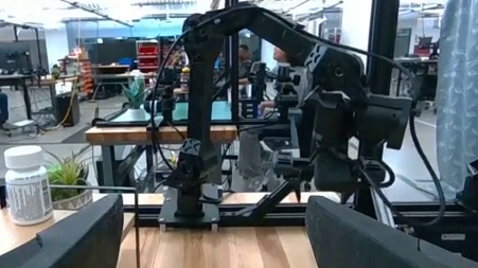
### Trimming the image upward from its lower edge, which of the white cap located at 22,156 or the white-capped medicine bottle located at 30,198 is the last to be trimmed off?
the white cap

### If this photo were cropped to just its right half, would most of the white cap located at 22,156 survive the crop?
no

